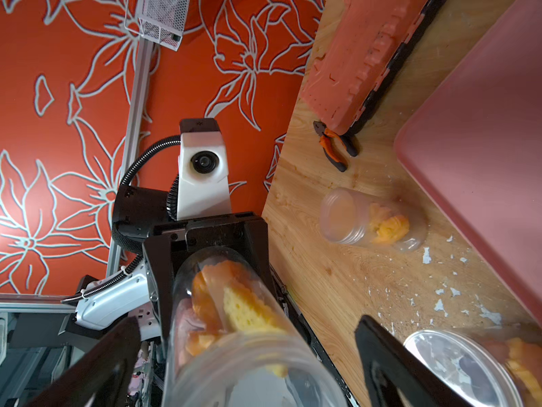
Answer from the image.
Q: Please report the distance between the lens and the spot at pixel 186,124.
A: ~16.5 cm
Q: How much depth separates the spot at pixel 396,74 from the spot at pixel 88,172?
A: ~16.8 cm
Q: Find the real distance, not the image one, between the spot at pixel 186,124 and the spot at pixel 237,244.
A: ~9.8 cm
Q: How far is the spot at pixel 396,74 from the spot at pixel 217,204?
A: ~37.6 cm
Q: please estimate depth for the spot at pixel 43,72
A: ~46.6 cm
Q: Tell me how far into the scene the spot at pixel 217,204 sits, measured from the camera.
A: ~19.7 cm
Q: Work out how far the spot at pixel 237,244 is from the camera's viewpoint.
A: ~19.4 cm
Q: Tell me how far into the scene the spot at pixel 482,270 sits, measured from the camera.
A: ~26.5 cm
